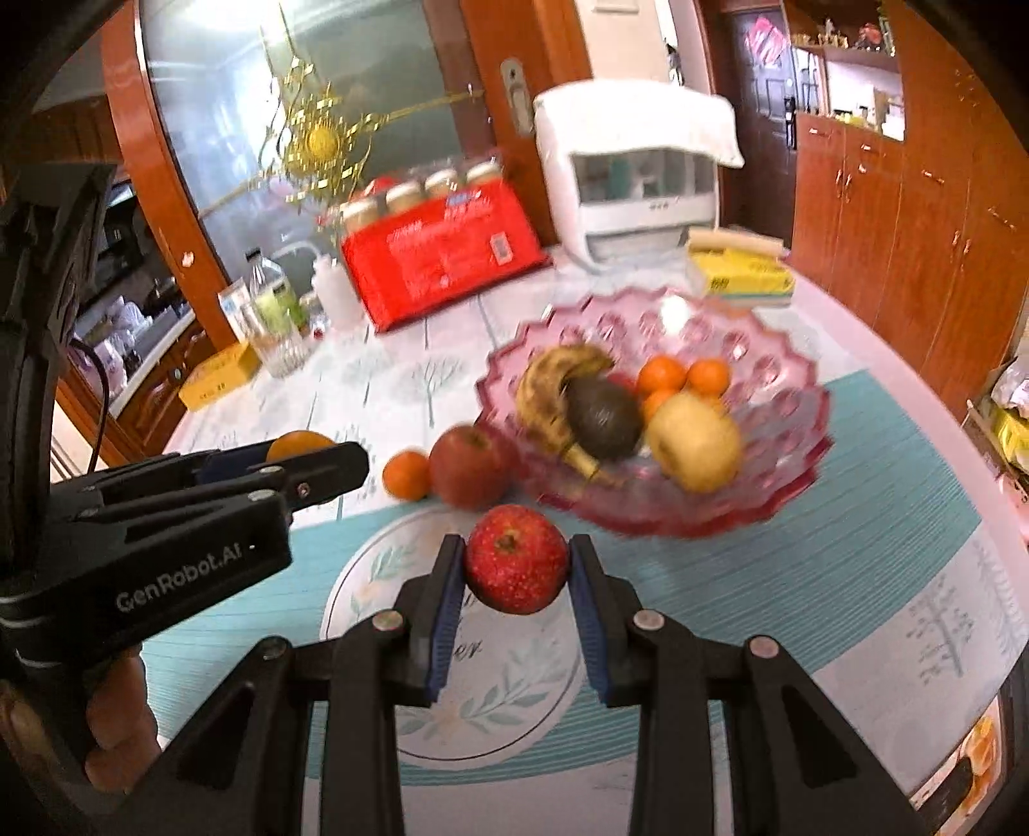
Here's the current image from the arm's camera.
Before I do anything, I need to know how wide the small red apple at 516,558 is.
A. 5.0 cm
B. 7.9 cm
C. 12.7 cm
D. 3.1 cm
D.

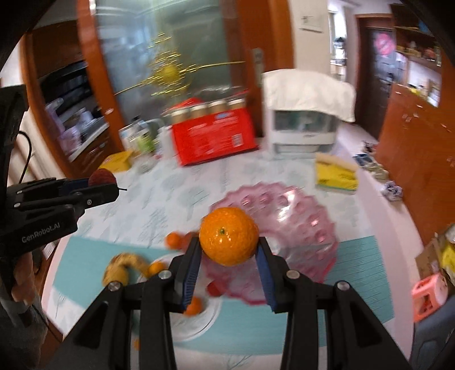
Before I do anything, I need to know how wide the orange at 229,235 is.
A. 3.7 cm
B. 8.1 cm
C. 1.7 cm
A.

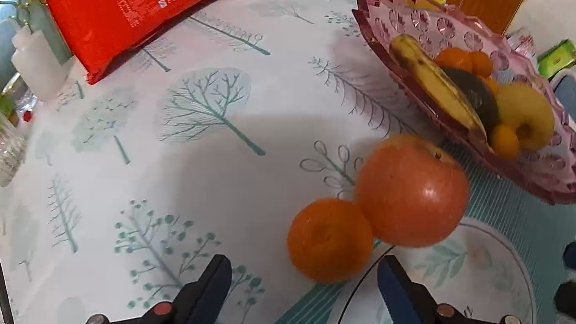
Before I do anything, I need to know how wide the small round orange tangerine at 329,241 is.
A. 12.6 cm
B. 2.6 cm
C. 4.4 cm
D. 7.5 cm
C.

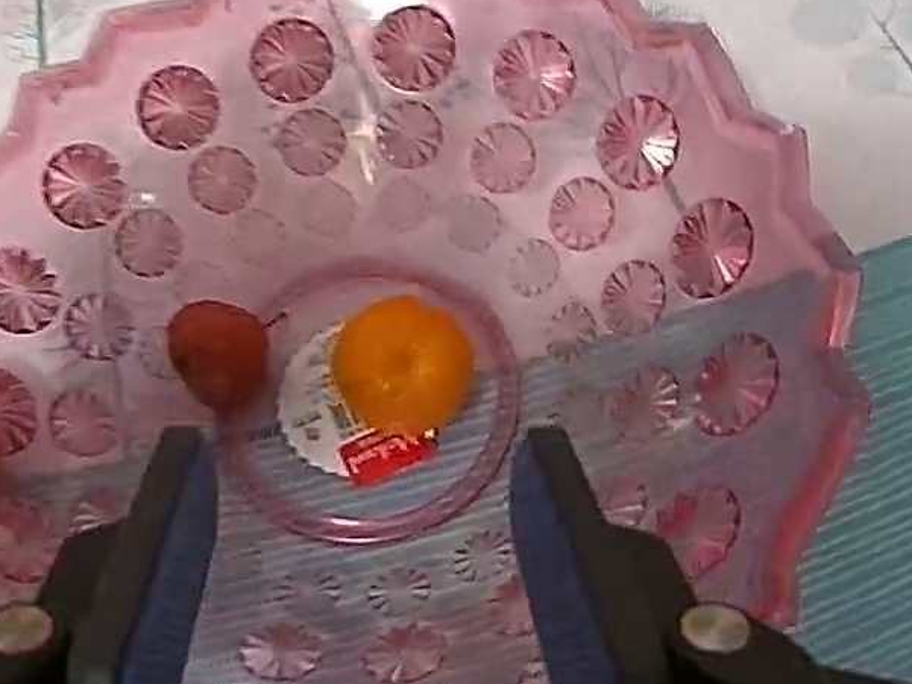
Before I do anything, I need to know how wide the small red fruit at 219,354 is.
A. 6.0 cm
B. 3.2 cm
B.

